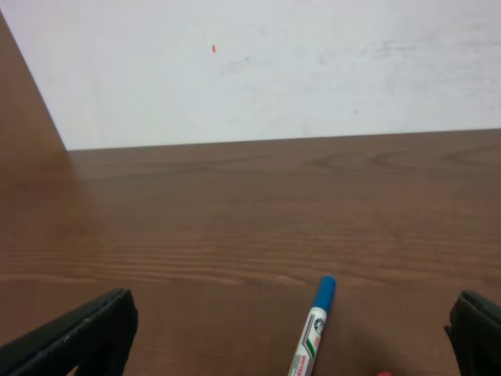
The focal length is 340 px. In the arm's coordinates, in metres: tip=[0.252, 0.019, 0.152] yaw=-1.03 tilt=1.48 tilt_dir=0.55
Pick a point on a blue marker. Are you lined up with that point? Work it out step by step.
Blue marker: pixel (311, 335)
Going straight down, the gripper lands: below the picture
Error right in the picture ≈ 0.002 m
Error up in the picture ≈ 0.099 m
Picture right, in the arm's axes = (cos(yaw), sin(yaw)) = (cos(-1.03), sin(-1.03)) = (0.515, -0.857)
Picture up, in the arm's axes = (-sin(yaw), cos(yaw)) = (0.857, 0.515)
Move = error right * picture right + error up * picture up = 0.002 * (0.515, -0.857) + 0.099 * (0.857, 0.515) = (0.086, 0.049) m
New position = tip + move = (0.252, 0.019) + (0.086, 0.049) = (0.338, 0.068) m
Length of the move = sqrt(0.086^2 + 0.049^2) = 0.099 m
Lined up (within 0.02 m)? 0.099 >= 0.02, so no
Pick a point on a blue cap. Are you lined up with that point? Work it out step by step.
Blue cap: pixel (327, 283)
Going straight down, the gripper lands: below the picture
Error right in the picture ≈ 0.019 m
Error up in the picture ≈ 0.154 m
Picture right, in the arm's axes = (cos(yaw), sin(yaw)) = (cos(-1.03), sin(-1.03)) = (0.515, -0.857)
Picture up, in the arm's axes = (-sin(yaw), cos(yaw)) = (0.857, 0.515)
Move = error right * picture right + error up * picture up = 0.019 * (0.515, -0.857) + 0.154 * (0.857, 0.515) = (0.142, 0.063) m
New position = tip + move = (0.252, 0.019) + (0.142, 0.063) = (0.394, 0.082) m
Length of the move = sqrt(0.142^2 + 0.063^2) = 0.155 m
Lined up (within 0.02 m)? 0.155 >= 0.02, so no
